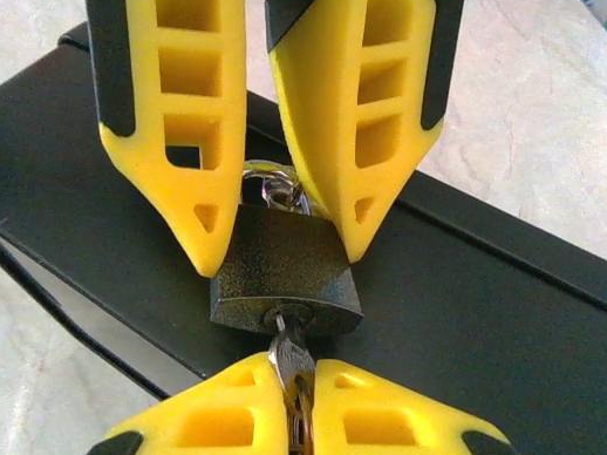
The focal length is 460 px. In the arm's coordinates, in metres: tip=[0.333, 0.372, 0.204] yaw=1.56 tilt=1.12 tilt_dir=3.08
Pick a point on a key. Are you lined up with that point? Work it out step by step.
Key: at (288, 351)
Going straight down, the gripper lands: below the image
Gap right in the image ≈ -0.003 m
Gap up in the image ≈ 0.002 m
Image right, in the arm's axes = (cos(yaw), sin(yaw)) = (cos(1.56), sin(1.56)) = (0.011, 1.000)
Image up, in the arm's axes = (-sin(yaw), cos(yaw)) = (-1.000, 0.011)
Move = gap right * image right + gap up * image up = -0.003 * (0.011, 1.000) + 0.002 * (-1.000, 0.011) = (-0.002, -0.003) m
Goal = tip + move = (0.333, 0.372) + (-0.002, -0.003) = (0.331, 0.369) m
Length of the move = sqrt((-0.002)^2 + (-0.003)^2) = 0.004 m
Lined up (within 0.02 m)? 0.004 < 0.02, so yes
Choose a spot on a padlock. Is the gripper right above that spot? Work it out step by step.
Padlock: at (285, 280)
Going straight down, the gripper lands: below the image
Gap right in the image ≈ -0.004 m
Gap up in the image ≈ 0.016 m
Image right, in the arm's axes = (cos(yaw), sin(yaw)) = (cos(1.56), sin(1.56)) = (0.011, 1.000)
Image up, in the arm's axes = (-sin(yaw), cos(yaw)) = (-1.000, 0.011)
Move = gap right * image right + gap up * image up = -0.004 * (0.011, 1.000) + 0.016 * (-1.000, 0.011) = (-0.016, -0.004) m
Goal = tip + move = (0.333, 0.372) + (-0.016, -0.004) = (0.317, 0.368) m
Length of the move = sqrt((-0.016)^2 + (-0.004)^2) = 0.016 m
Lined up (within 0.02 m)? 0.016 < 0.02, so yes
